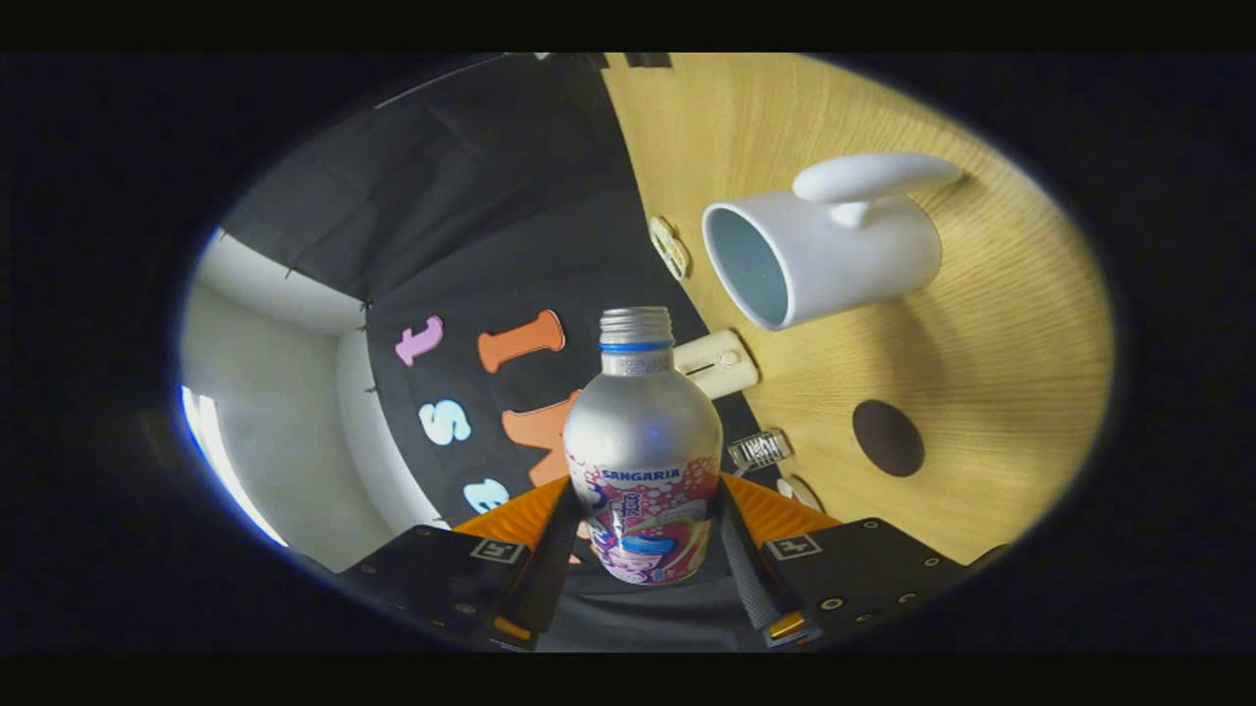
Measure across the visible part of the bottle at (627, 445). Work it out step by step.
True size ≈ 5.6 cm
Opposite edges: (564, 445), (720, 445)
Apparent size = 720 - 564 = 156 px
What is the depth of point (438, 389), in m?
0.932
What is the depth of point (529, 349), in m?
0.892
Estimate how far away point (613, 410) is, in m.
0.104
